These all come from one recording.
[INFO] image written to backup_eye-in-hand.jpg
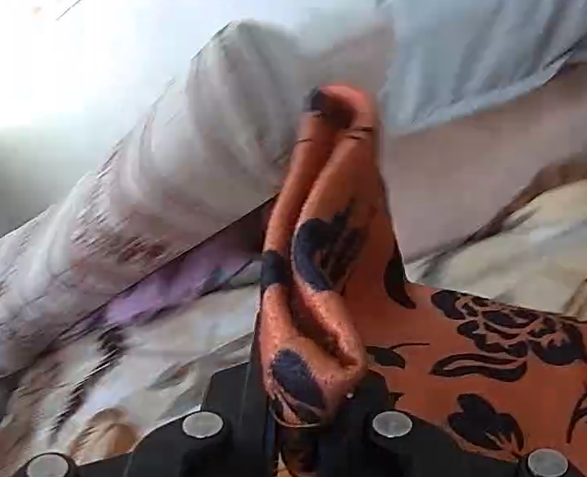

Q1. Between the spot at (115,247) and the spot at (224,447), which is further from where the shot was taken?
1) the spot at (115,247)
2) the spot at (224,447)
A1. 1) the spot at (115,247)

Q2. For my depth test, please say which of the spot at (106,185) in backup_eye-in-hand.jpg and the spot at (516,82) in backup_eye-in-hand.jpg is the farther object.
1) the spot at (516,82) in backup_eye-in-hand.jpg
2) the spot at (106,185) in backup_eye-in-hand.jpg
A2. 2) the spot at (106,185) in backup_eye-in-hand.jpg

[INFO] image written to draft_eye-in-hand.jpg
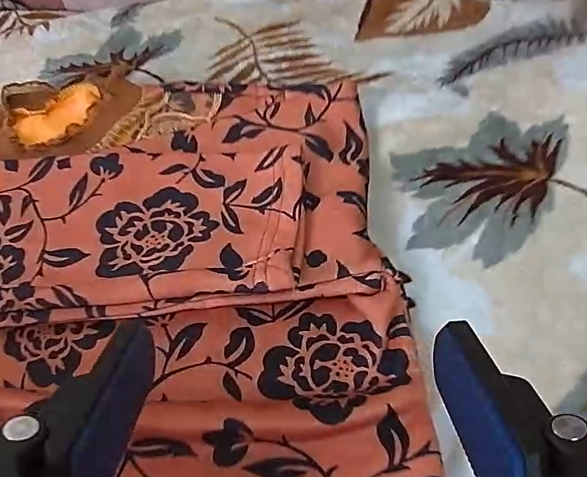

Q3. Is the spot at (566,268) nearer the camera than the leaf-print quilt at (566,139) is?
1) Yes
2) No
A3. 1) Yes

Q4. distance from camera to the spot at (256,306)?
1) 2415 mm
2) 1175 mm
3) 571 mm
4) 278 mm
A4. 4) 278 mm

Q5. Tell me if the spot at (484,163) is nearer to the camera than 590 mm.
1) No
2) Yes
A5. 2) Yes

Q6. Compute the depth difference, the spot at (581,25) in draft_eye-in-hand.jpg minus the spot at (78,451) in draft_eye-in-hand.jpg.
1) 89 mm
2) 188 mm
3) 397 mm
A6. 3) 397 mm

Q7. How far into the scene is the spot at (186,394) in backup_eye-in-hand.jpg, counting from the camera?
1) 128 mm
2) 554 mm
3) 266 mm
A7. 2) 554 mm

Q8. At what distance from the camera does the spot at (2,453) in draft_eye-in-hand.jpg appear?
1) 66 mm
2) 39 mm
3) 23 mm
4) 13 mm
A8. 1) 66 mm

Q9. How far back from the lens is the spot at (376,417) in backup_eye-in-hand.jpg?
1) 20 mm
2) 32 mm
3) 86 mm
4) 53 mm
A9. 3) 86 mm

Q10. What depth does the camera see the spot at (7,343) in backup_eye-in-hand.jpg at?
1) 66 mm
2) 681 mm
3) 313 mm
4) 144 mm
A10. 2) 681 mm

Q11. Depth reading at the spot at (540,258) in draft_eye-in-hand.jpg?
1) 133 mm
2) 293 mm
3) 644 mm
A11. 2) 293 mm

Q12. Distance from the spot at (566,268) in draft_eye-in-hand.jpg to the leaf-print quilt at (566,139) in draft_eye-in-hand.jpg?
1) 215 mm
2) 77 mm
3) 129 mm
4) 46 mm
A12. 3) 129 mm

